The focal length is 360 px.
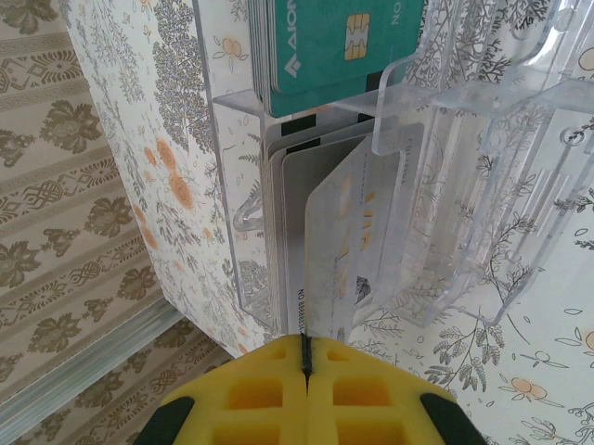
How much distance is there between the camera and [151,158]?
0.391 meters

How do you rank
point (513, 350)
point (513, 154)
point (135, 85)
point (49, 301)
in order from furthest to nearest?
1. point (49, 301)
2. point (135, 85)
3. point (513, 350)
4. point (513, 154)

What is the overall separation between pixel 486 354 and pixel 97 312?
0.580 m

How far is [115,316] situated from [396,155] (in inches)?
24.77

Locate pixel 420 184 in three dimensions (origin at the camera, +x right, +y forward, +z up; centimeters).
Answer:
(6.3, 18.8, 2.0)

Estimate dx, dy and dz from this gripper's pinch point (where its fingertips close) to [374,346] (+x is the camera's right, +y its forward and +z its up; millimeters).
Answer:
(57, 191, -63)

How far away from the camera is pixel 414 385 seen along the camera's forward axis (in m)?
0.066

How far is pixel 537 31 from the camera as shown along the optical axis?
12.8 cm

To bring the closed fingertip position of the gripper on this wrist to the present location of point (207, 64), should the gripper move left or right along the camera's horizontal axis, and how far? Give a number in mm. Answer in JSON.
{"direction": "left", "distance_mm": 66}

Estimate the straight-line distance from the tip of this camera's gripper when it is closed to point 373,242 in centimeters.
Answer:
6.1

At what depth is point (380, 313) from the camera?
0.261m

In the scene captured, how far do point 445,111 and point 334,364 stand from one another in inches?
5.21

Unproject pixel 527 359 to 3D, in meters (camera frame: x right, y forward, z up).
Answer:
(0.124, 0.196, -0.075)

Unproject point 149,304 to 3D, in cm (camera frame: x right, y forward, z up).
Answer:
(-27.6, 66.1, -15.0)

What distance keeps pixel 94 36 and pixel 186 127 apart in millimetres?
145

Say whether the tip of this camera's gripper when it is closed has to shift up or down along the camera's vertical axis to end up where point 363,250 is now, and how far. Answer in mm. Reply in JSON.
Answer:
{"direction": "up", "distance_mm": 24}

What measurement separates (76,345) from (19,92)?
388 mm

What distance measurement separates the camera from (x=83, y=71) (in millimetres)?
404

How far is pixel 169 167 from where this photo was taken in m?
0.375

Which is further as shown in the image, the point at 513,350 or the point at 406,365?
the point at 406,365

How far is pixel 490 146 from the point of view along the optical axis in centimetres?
15.6

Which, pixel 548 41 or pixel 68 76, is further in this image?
pixel 68 76

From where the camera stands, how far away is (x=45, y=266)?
0.495 metres

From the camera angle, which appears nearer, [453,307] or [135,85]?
[453,307]

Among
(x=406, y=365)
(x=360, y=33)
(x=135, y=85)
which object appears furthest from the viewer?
(x=135, y=85)

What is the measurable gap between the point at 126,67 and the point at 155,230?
0.224 m

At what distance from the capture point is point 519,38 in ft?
0.433
